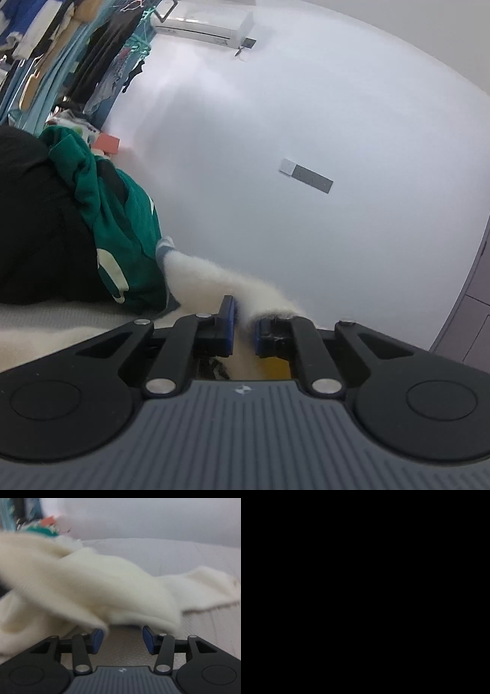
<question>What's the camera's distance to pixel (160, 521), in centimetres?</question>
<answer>126.4 centimeters.</answer>
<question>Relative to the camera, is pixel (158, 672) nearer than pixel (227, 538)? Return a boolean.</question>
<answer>True</answer>
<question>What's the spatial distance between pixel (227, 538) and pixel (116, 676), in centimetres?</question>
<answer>170.8 centimeters.</answer>
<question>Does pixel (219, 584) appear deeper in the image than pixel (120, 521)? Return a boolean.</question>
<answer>False</answer>
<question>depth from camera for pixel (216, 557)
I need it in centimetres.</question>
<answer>42.9 centimeters.</answer>
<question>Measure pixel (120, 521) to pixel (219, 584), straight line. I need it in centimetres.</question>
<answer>141.2 centimeters.</answer>
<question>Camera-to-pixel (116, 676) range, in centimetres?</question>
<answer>5.2 centimeters.</answer>
